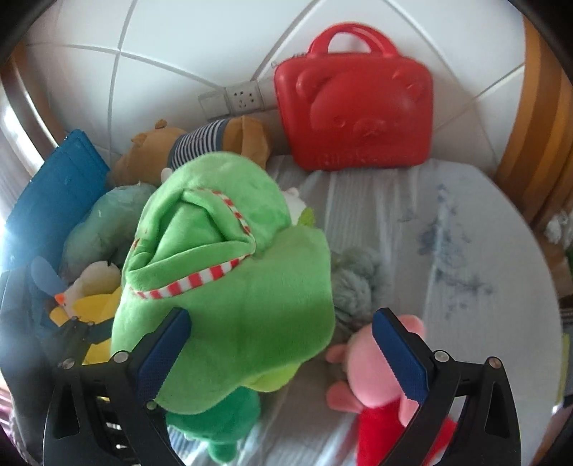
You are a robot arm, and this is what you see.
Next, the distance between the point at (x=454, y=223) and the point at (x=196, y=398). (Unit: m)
Roughly 0.43 metres in a straight line.

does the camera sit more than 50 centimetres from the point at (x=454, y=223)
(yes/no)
no

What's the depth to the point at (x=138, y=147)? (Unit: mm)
Around 404 millimetres.

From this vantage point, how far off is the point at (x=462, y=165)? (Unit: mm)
Close to 373 millimetres.

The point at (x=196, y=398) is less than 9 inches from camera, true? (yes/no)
yes

